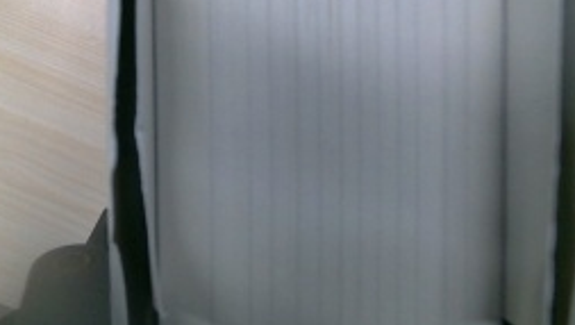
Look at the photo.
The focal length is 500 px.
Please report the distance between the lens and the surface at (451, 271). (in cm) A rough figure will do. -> About 7cm from the camera.
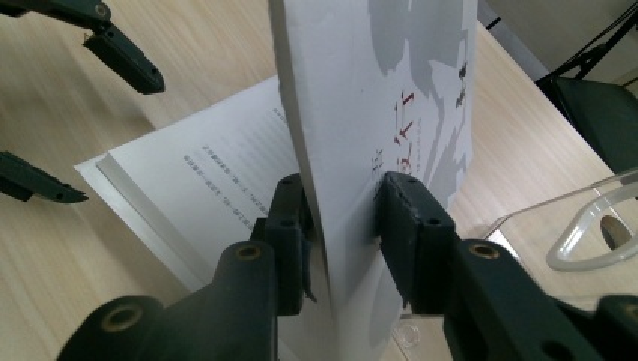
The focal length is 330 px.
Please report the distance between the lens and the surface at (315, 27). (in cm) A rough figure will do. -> About 6cm from the camera.
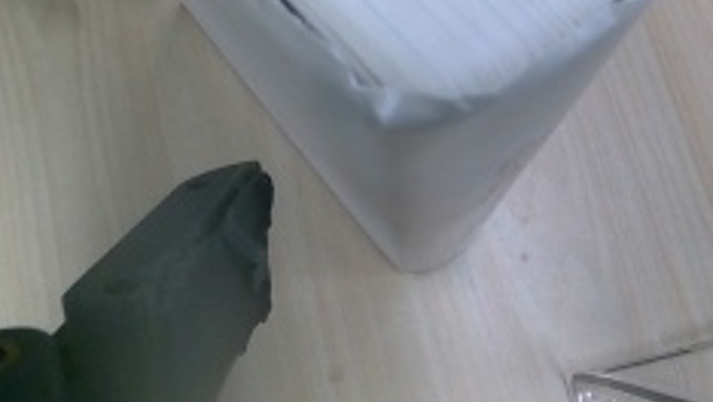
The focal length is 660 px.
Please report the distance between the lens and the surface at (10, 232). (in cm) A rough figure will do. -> About 27cm from the camera.
